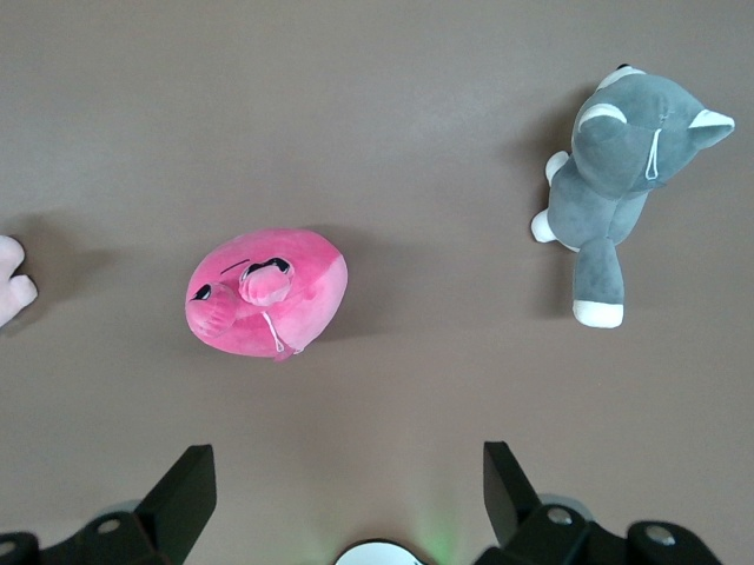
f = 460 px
**Question:** What two moves in the plane perpendicular to the gripper's axis would put the TCP in line with the pink toy at <265, 293>? Give it in metres. No need to be exact.
**Answer:** 0.09m left, 0.02m up

**Question:** Distance from the jaw tips to the pink toy at <265, 293> along the approach axis? Give it in metres. No need to be exact.
**Answer:** 0.26m

